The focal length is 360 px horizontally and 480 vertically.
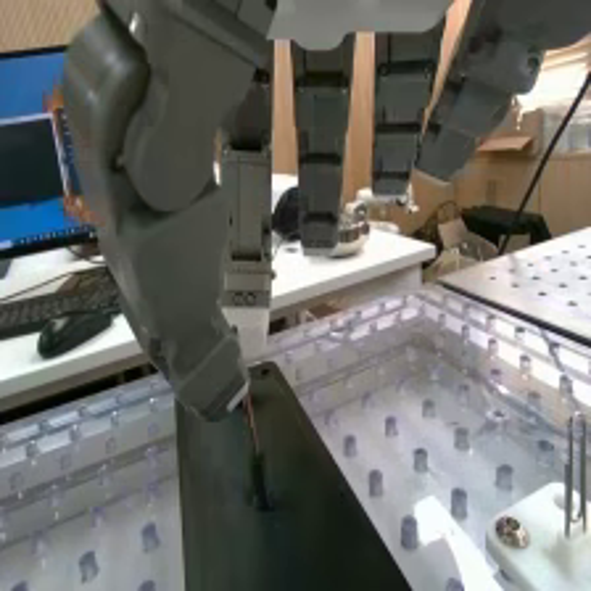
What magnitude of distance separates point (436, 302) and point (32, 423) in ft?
1.06

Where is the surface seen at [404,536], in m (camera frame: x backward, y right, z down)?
(-0.139, 0.041, 0.071)

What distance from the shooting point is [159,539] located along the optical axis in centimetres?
15.7

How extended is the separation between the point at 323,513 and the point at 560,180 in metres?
2.92

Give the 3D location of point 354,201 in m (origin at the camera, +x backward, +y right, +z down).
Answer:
(-2.596, 0.397, -0.499)

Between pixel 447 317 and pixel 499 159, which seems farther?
pixel 499 159

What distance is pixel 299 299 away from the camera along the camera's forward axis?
0.62 m

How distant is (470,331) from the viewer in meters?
0.27

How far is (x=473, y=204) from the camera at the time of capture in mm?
2995

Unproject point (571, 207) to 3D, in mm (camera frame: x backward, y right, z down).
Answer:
(-2362, 1791, -433)

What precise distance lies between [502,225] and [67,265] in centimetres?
214.3

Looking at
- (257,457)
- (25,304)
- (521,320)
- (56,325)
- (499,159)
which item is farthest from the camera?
(499,159)

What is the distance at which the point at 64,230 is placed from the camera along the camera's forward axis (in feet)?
2.68

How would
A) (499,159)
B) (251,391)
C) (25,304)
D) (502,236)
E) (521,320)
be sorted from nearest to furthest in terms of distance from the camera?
(251,391) < (521,320) < (25,304) < (502,236) < (499,159)

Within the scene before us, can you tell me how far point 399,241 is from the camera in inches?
30.24

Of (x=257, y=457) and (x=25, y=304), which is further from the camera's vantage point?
(x=25, y=304)

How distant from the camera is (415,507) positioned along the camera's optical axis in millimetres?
150

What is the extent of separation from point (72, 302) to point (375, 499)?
72.3cm

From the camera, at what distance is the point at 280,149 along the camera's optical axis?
2.57 meters

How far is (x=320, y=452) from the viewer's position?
6.69 inches

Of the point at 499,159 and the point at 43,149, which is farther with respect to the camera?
the point at 499,159

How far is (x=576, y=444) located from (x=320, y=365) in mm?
148
